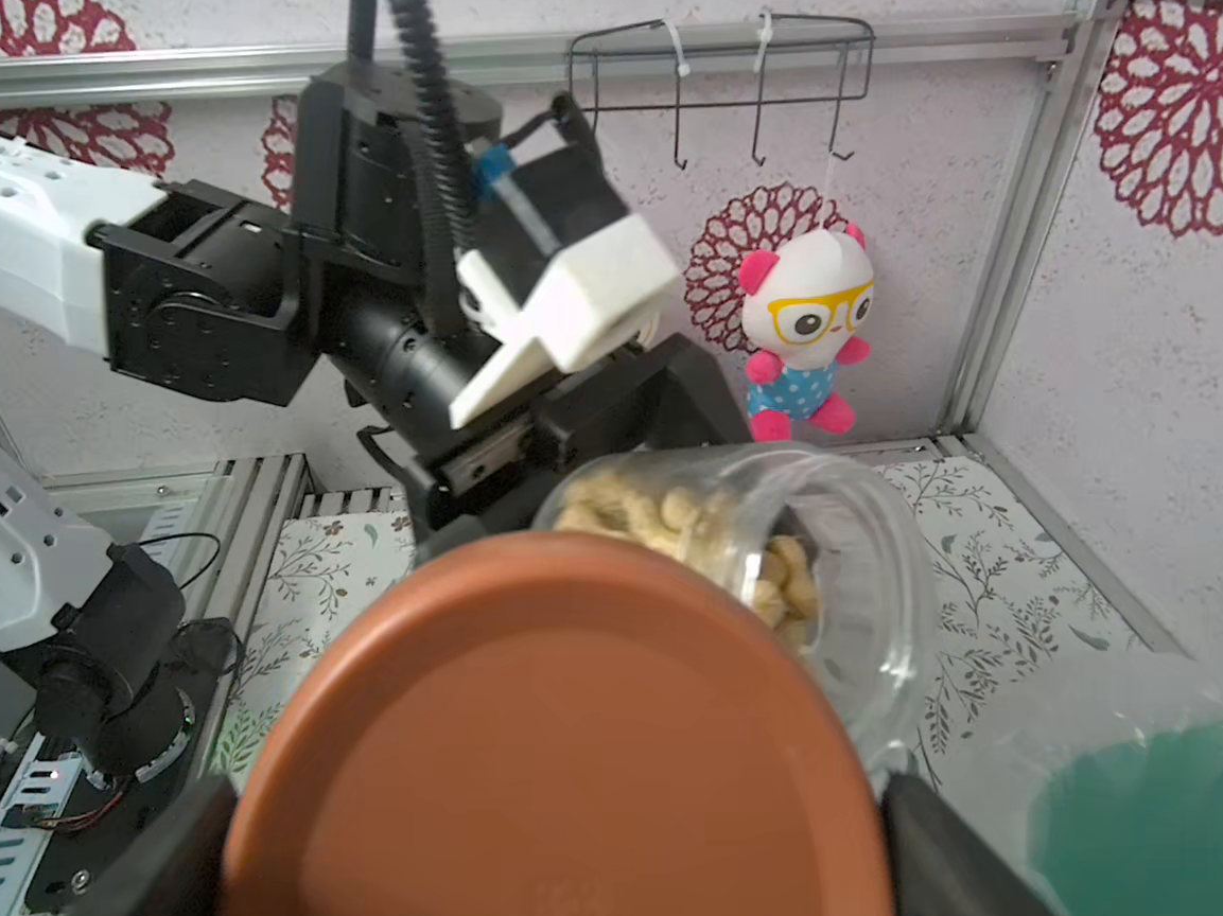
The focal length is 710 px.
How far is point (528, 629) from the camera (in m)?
0.082
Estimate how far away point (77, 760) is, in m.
0.503
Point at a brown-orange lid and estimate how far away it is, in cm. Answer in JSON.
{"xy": [558, 857], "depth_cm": 8.2}
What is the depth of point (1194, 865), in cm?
24.4
